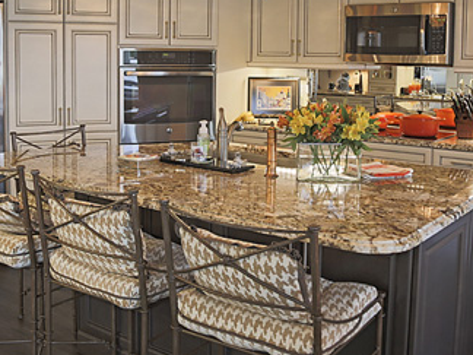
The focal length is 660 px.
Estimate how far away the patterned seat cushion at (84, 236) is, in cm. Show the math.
Edge pixels: (48, 200), (137, 275)
True span ≈ 41.1 cm
Span in the image = sqrt((137 - 48)^2 + (275 - 200)^2) = 116 px
Distance from the camera = focal length * true span / span in the image = 660 * 41.1 / 116 = 233.8 cm
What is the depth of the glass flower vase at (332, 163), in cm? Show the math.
Edge pixels: (296, 162), (360, 162)
True span ≈ 27.6 cm
Span in the image = 360 - 296 = 64 px
Distance from the camera = focal length * true span / span in the image = 660 * 27.6 / 64 = 284.6 cm
